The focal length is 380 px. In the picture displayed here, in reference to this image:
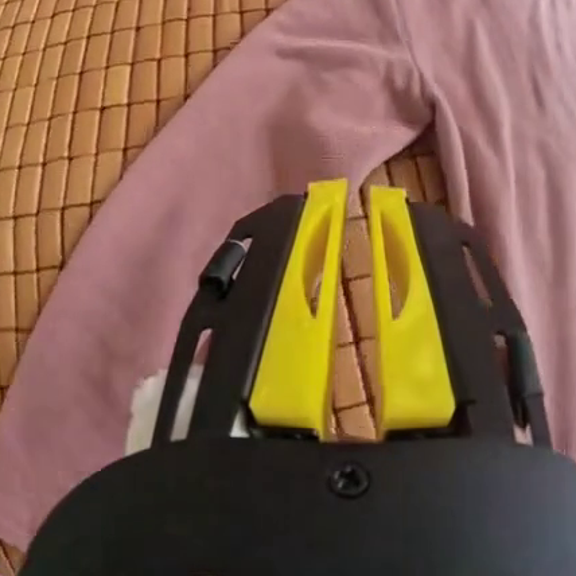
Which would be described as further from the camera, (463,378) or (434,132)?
(434,132)

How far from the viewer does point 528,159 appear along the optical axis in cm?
24.6

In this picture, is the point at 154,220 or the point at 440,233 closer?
the point at 440,233

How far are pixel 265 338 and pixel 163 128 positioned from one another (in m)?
0.207

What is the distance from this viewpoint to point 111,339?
225 millimetres

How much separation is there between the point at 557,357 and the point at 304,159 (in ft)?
0.757

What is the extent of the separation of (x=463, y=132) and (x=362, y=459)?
26.2cm

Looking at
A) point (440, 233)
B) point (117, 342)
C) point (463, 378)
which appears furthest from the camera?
point (117, 342)

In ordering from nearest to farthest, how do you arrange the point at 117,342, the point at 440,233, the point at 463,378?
the point at 463,378 → the point at 440,233 → the point at 117,342

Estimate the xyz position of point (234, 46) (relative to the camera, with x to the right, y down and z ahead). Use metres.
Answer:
(-0.048, -0.177, 0.248)

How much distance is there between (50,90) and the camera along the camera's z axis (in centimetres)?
24.6

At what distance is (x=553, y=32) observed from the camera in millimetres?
261

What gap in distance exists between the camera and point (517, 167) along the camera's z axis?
0.801 feet

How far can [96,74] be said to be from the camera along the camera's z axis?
0.811ft

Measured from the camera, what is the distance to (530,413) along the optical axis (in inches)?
2.45

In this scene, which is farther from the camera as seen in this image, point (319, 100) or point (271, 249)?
point (319, 100)

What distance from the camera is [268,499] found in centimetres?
5.5

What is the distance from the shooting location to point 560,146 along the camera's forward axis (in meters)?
0.251

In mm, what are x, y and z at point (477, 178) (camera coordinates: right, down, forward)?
(136, -75, 242)

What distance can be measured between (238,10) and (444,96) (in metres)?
0.185

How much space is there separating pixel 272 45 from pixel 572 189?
272mm

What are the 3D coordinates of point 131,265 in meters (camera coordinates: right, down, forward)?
(-0.096, -0.010, 0.228)
